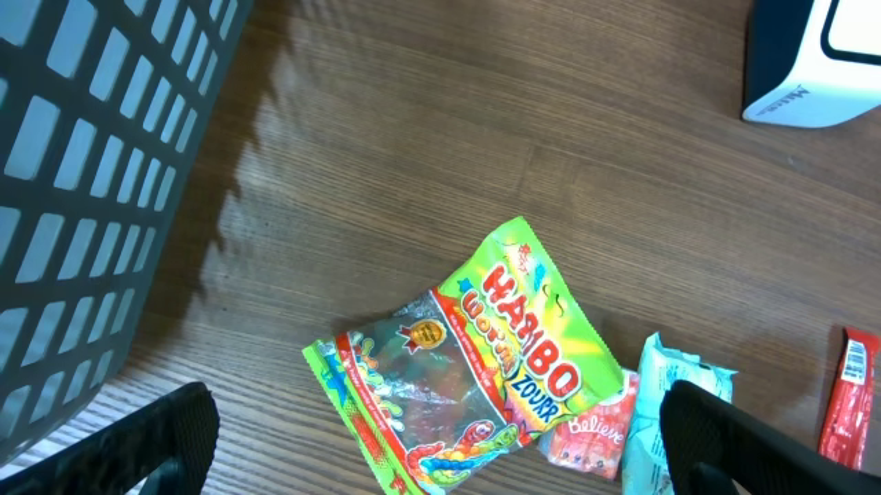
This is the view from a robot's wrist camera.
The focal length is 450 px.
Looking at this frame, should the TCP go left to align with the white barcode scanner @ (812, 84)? nope
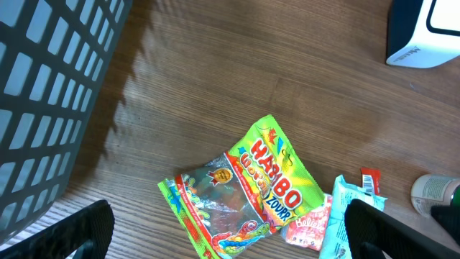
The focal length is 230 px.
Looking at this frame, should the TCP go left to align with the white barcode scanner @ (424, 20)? nope
